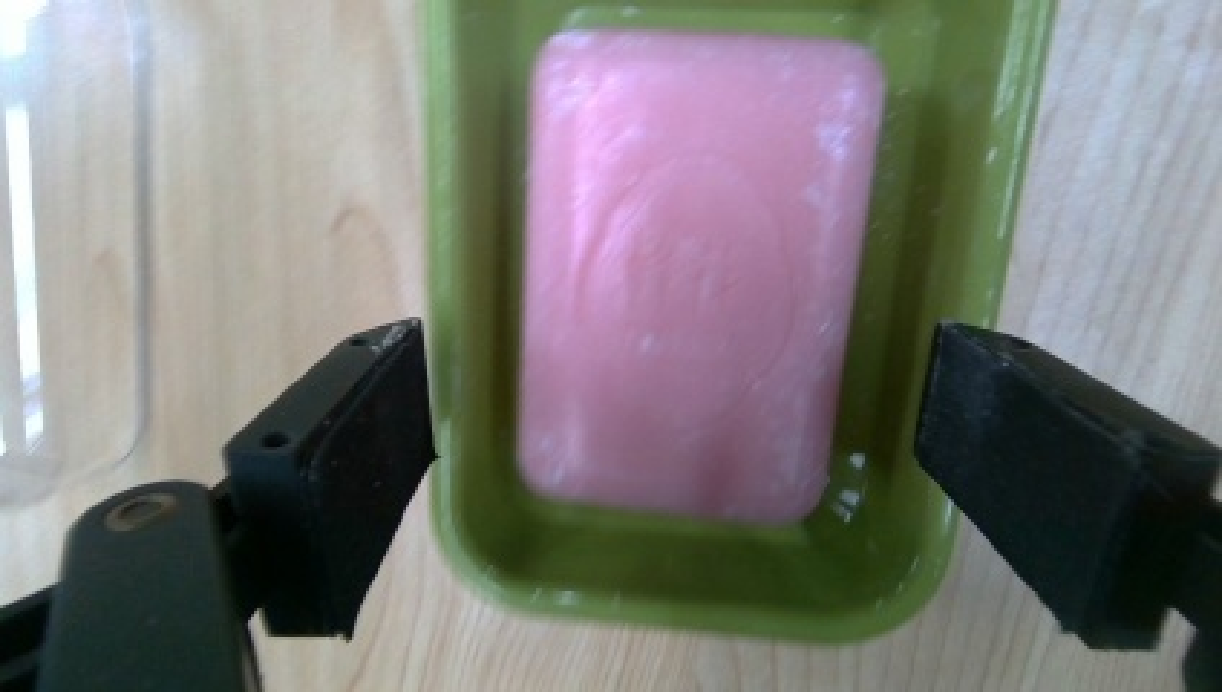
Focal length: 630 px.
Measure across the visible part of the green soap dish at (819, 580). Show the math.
Physical span ≈ 8.8 cm
Edge pixels: (430, 321), (989, 321)
Span in pixels = 989 - 430 = 559 px
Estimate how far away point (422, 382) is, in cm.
9.8
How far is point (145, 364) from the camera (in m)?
0.158
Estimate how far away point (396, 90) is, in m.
0.138
